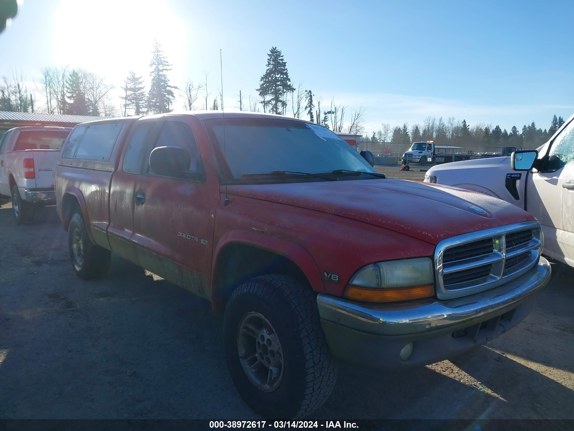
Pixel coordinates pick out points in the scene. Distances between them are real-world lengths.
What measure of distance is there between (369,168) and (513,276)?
1.74m

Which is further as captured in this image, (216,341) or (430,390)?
(216,341)

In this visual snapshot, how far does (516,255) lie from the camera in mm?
2660

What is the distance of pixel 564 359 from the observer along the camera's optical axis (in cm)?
343

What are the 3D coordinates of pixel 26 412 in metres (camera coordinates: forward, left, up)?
(2.69, 1.63, -1.23)

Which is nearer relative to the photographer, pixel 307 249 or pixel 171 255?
pixel 307 249

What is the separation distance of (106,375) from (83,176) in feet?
8.94

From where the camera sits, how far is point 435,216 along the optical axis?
2.36m

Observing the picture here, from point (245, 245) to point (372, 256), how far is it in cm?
93

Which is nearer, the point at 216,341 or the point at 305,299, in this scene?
the point at 305,299

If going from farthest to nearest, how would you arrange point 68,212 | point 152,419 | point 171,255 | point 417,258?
point 68,212, point 171,255, point 152,419, point 417,258

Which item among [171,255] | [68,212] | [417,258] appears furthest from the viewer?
[68,212]

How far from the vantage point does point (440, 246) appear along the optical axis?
217 centimetres

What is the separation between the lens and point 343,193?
271 centimetres

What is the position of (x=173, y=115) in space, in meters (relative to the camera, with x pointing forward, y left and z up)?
(3.79, 1.00, 0.89)

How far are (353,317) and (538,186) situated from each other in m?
3.77

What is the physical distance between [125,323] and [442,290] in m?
3.03

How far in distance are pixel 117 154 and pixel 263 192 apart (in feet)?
7.60

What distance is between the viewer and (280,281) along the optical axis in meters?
2.49

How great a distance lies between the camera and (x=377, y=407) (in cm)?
279

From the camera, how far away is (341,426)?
261cm

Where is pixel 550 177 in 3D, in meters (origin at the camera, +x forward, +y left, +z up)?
(4.61, -2.83, 0.40)

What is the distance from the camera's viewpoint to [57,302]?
180 inches
